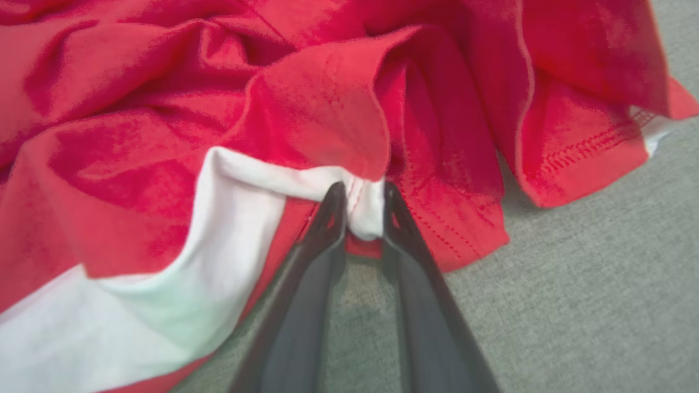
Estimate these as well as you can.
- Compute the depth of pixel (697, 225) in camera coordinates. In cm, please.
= 12
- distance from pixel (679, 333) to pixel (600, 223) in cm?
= 5
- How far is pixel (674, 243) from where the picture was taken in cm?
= 12
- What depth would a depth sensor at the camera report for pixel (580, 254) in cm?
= 11
